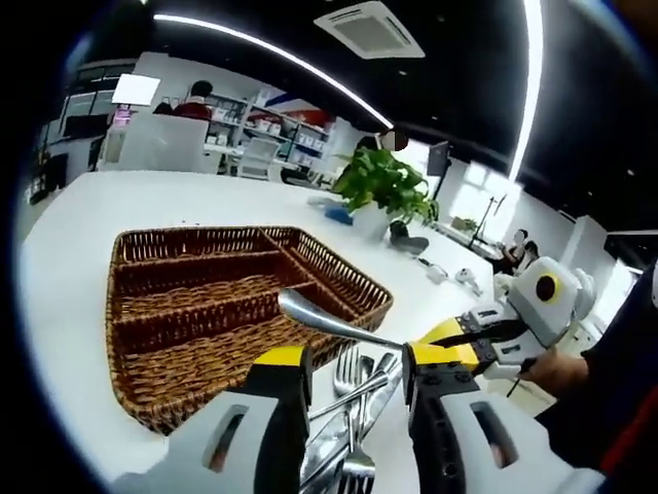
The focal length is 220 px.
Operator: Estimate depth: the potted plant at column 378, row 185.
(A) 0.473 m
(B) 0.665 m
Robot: (B) 0.665 m
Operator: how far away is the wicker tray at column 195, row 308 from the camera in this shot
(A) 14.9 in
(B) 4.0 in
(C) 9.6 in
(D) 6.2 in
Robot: (D) 6.2 in
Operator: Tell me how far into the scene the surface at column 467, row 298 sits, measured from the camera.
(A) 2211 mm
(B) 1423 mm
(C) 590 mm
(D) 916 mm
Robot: (C) 590 mm
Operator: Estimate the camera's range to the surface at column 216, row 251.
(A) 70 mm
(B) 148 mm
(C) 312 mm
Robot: (C) 312 mm
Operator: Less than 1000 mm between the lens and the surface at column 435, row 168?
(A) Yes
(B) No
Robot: (B) No
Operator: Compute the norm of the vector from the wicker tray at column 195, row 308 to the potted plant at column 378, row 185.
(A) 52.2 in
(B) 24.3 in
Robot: (B) 24.3 in
